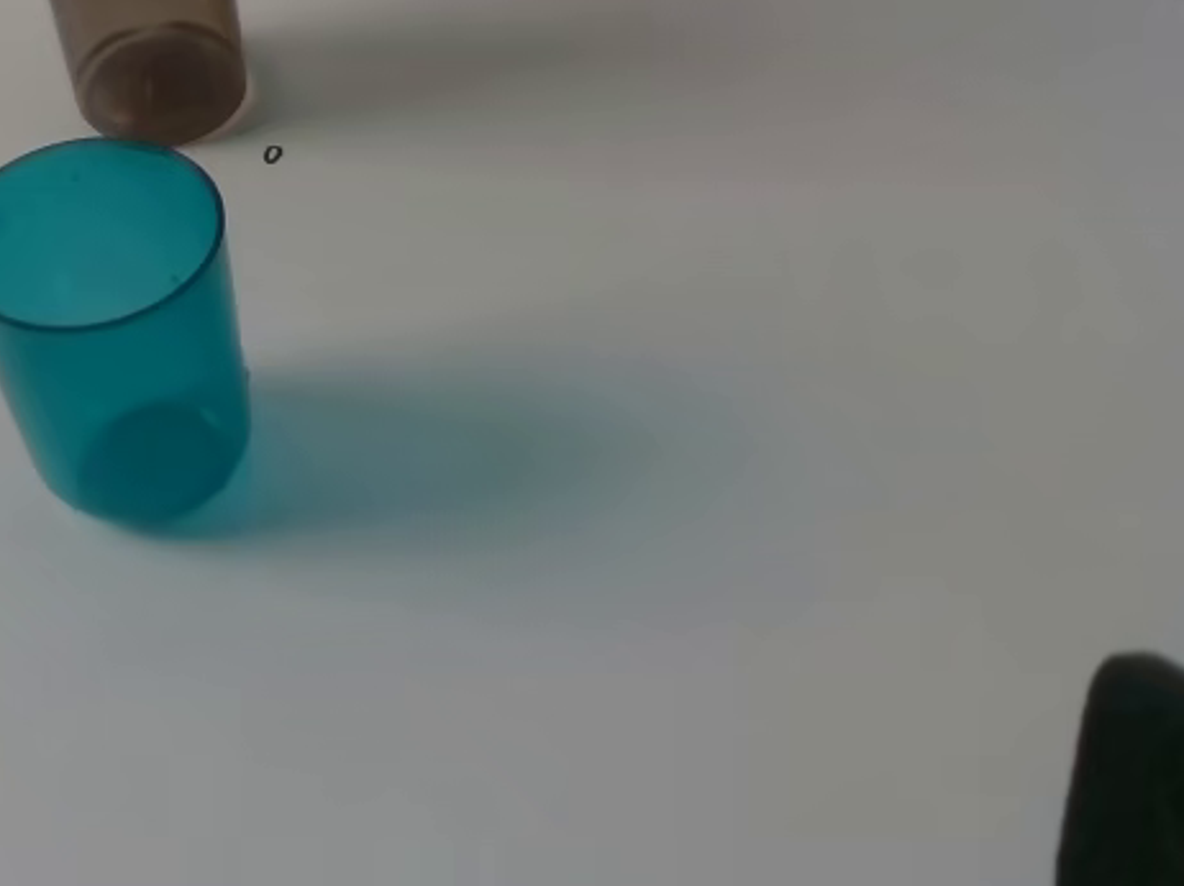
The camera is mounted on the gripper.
With the gripper fingers opening to 10 cm, is the teal tumbler near (x=88, y=252) narrow enough to fit between them? (yes/no)
Answer: yes
Which direction must the teal tumbler near (x=88, y=252) be moved, horizontally, to be centred in the photograph?
Answer: right
